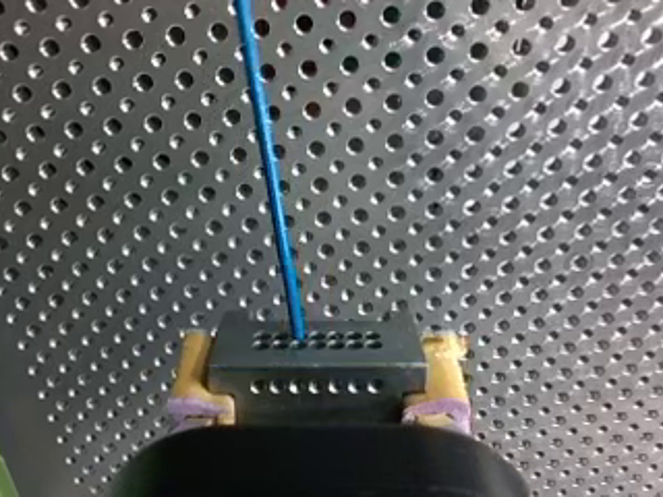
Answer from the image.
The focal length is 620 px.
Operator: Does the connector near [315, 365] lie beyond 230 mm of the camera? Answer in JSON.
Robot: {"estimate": false}
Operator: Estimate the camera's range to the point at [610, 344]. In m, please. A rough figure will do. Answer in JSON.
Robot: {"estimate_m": 0.38}
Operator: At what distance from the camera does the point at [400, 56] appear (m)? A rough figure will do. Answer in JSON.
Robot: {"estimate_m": 0.30}
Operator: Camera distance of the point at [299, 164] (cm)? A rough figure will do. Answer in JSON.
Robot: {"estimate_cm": 33}
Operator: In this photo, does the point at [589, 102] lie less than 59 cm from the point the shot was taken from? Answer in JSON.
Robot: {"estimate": true}
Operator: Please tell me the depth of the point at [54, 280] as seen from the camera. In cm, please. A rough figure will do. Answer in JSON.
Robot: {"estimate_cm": 35}
